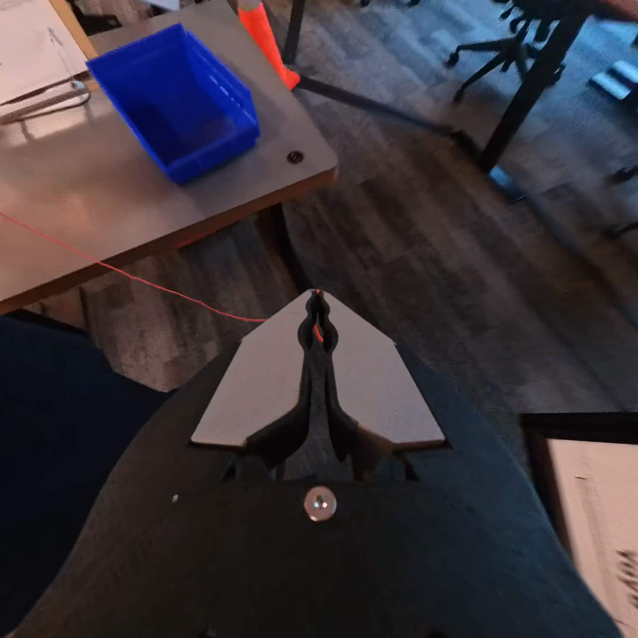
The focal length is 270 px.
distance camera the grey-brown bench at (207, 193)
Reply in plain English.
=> Close to 533mm.
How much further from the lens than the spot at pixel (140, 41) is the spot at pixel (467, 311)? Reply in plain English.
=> by 673mm
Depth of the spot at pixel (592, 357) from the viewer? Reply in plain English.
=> I'd estimate 1123mm.
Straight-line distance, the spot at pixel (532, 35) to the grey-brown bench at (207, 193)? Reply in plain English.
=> Estimated: 2431mm.
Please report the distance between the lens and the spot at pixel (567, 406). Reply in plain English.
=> That's 1064mm.
